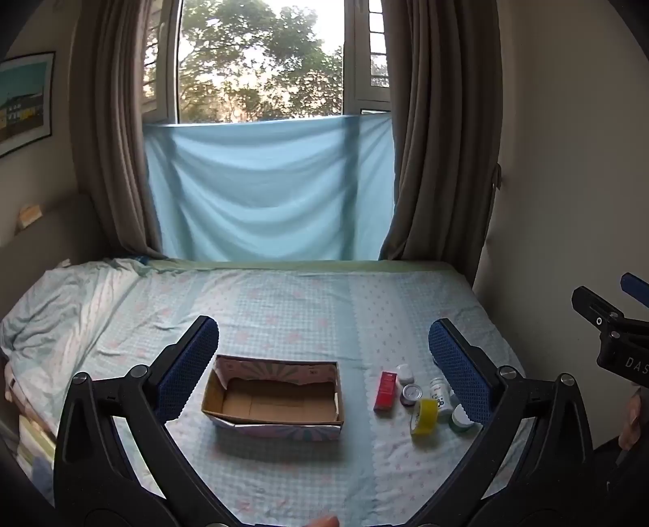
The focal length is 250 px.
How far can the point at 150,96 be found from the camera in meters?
0.893

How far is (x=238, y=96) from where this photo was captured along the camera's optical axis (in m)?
0.977

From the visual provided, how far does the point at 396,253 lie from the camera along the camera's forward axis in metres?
1.131

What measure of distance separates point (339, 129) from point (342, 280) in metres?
0.667

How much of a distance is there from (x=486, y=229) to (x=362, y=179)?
2.086 ft

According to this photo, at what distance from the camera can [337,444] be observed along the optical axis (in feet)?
1.468

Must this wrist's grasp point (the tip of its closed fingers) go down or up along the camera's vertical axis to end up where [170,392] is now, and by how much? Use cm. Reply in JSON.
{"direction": "down", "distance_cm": 1.8}

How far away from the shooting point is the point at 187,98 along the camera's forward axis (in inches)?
37.85

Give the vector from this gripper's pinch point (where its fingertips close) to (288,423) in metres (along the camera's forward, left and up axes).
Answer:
(0.286, 0.073, -0.324)

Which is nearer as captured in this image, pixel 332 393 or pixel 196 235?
pixel 332 393

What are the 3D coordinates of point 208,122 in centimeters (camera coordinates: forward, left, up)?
(102.9, 57.1, 62.5)

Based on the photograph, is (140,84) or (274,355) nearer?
(274,355)

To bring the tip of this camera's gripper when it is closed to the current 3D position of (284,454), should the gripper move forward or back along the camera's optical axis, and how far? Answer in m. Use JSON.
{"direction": "forward", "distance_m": 0.291}

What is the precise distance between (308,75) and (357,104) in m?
0.266

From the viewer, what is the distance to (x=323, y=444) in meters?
0.449

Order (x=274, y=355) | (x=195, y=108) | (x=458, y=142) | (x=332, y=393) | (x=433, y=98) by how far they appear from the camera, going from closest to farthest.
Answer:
(x=332, y=393) < (x=274, y=355) < (x=433, y=98) < (x=458, y=142) < (x=195, y=108)

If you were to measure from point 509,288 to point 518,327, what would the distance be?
0.175 metres

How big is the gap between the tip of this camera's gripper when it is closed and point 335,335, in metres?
0.670

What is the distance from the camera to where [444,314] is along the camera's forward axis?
801 mm

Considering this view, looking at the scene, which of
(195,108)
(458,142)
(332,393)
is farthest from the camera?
(195,108)

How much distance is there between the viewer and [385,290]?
0.925m

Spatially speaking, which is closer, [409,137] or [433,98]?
[433,98]

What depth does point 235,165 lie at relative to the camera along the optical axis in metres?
1.106

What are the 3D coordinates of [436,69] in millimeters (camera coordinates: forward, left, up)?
(672, -412, 654)

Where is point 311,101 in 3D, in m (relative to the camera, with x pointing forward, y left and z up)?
(1.007, 0.056, 0.677)

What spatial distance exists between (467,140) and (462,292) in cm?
62.8

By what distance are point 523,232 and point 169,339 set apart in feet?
4.492
